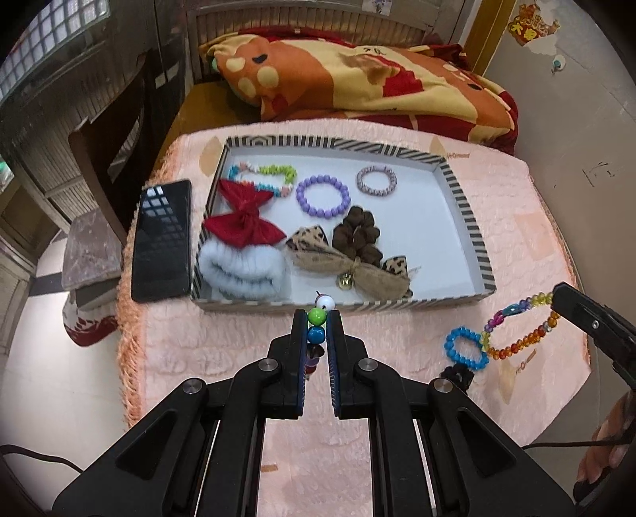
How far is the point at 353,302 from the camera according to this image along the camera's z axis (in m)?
0.241

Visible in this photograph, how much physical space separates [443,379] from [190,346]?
219mm

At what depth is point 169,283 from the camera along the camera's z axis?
22.3 cm

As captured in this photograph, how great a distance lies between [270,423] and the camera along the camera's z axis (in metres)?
0.186

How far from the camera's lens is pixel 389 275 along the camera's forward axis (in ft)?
0.740

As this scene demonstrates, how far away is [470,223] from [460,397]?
29.3 centimetres

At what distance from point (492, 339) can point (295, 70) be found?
0.451 m

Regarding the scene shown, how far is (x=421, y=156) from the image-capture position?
1.067 ft

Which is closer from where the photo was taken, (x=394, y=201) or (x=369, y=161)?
(x=394, y=201)

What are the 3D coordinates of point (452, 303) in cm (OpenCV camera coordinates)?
(15.3, 4.8, 24.0)

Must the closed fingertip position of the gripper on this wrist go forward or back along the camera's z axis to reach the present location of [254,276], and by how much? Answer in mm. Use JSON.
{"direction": "forward", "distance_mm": 78}

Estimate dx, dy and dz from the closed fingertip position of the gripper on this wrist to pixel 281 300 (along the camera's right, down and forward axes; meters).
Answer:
(-0.032, 0.005, 0.104)

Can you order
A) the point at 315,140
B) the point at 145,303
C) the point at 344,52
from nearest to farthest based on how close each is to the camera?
the point at 145,303
the point at 315,140
the point at 344,52

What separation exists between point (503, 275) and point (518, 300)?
0.165ft

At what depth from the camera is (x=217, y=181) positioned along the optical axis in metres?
0.261

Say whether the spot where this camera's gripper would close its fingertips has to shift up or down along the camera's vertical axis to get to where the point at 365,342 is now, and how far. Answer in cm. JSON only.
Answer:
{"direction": "down", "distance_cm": 4.6}

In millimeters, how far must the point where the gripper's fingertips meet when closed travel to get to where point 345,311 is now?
111

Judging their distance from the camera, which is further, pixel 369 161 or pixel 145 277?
pixel 369 161

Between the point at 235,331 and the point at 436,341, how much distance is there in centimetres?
21.2

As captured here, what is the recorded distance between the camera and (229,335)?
21.6 centimetres

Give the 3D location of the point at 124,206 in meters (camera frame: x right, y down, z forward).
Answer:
(-0.353, -0.098, 0.345)

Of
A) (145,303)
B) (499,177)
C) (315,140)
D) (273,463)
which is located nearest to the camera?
(273,463)

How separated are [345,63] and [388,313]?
0.380 metres

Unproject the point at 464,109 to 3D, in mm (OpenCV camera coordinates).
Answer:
(274, -277, 324)

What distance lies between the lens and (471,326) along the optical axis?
248 mm

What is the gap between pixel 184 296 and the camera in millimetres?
224

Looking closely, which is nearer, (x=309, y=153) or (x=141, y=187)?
(x=309, y=153)
